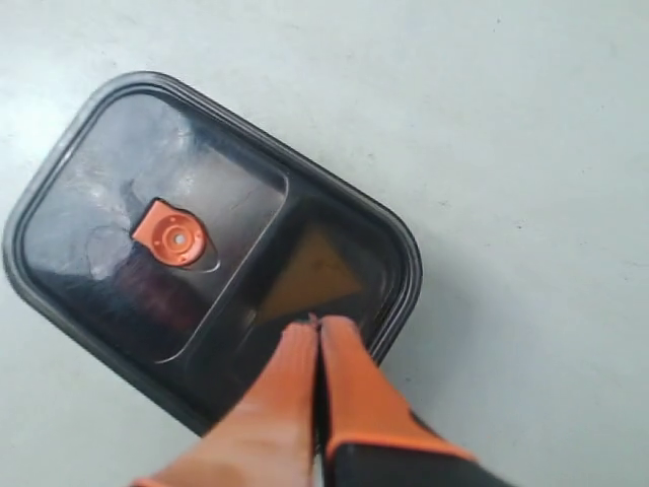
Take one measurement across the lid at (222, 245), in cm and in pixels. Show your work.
Physical span ≈ 15.4 cm
Opposite edges: (132, 384), (287, 146)
Apparent span = √((287 − 132)² + (384 − 146)²) = 284 px
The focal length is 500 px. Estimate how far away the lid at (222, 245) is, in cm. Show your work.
Depth = focal length × physical span ÷ apparent span = 500 × 15.4 ÷ 284 = 27.1 cm
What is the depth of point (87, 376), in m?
0.342
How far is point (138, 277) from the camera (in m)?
0.281
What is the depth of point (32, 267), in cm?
28.9
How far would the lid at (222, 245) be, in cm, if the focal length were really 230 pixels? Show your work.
Depth = focal length × physical span ÷ apparent span = 230 × 15.4 ÷ 284 = 12.5 cm
